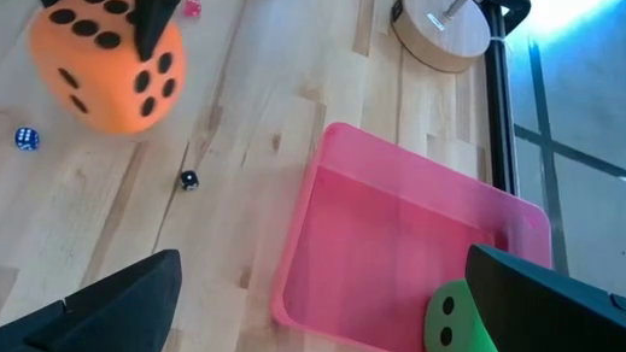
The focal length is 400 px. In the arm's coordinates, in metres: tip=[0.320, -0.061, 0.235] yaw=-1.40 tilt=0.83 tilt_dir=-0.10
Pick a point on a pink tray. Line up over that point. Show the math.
Pink tray: at (392, 215)
Going straight down, the gripper lands at: (225, 346)
Error right in the image ≈ 0.168 m
Error up in the image ≈ 0.137 m
Image right, in the arm's axes = (cos(yaw), sin(yaw)) = (cos(-1.40), sin(-1.40)) = (0.170, -0.985)
Image up, in the arm's axes = (-sin(yaw), cos(yaw)) = (0.985, 0.170)
Move = error right * image right + error up * image up = 0.168 * (0.170, -0.985) + 0.137 * (0.985, 0.170) = (0.164, -0.142) m
New position = tip + move = (0.320, -0.061) + (0.164, -0.142) = (0.484, -0.203) m
Length of the move = sqrt(0.164^2 + (-0.142)^2) = 0.217 m
Lined up already (within 0.02 m)? 0.217 >= 0.02, so no
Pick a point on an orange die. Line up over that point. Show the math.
Orange die: at (106, 46)
Going straight down, the gripper lands at: (225, 346)
Error right in the image ≈ -0.106 m
Error up in the image ≈ 0.172 m
Image right, in the arm's axes = (cos(yaw), sin(yaw)) = (cos(-1.40), sin(-1.40)) = (0.170, -0.985)
Image up, in the arm's axes = (-sin(yaw), cos(yaw)) = (0.985, 0.170)
Move = error right * image right + error up * image up = -0.106 * (0.170, -0.985) + 0.172 * (0.985, 0.170) = (0.151, 0.134) m
New position = tip + move = (0.320, -0.061) + (0.151, 0.134) = (0.471, 0.073) m
Length of the move = sqrt(0.151^2 + 0.134^2) = 0.202 m
Lined up already (within 0.02 m)? 0.202 >= 0.02, so no
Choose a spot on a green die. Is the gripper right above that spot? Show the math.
Green die: at (460, 345)
Going straight down, the gripper lands at: (225, 346)
Error right in the image ≈ 0.189 m
Error up in the image ≈ 0.001 m
Image right, in the arm's axes = (cos(yaw), sin(yaw)) = (cos(-1.40), sin(-1.40)) = (0.170, -0.985)
Image up, in the arm's axes = (-sin(yaw), cos(yaw)) = (0.985, 0.170)
Move = error right * image right + error up * image up = 0.189 * (0.170, -0.985) + 0.001 * (0.985, 0.170) = (0.033, -0.186) m
New position = tip + move = (0.320, -0.061) + (0.033, -0.186) = (0.353, -0.247) m
Length of the move = sqrt(0.033^2 + (-0.186)^2) = 0.189 m
Lined up (within 0.02 m)? 0.189 >= 0.02, so no
